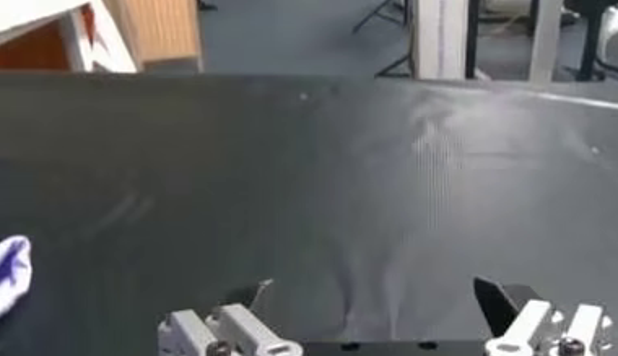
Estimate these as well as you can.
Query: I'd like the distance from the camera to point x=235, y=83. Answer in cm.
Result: 60.9
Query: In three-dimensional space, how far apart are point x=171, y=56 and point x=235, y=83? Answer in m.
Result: 2.345
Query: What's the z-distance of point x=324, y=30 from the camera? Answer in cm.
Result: 338.8
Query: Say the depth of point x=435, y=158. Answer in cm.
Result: 44.3
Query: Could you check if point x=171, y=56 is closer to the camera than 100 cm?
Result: nope
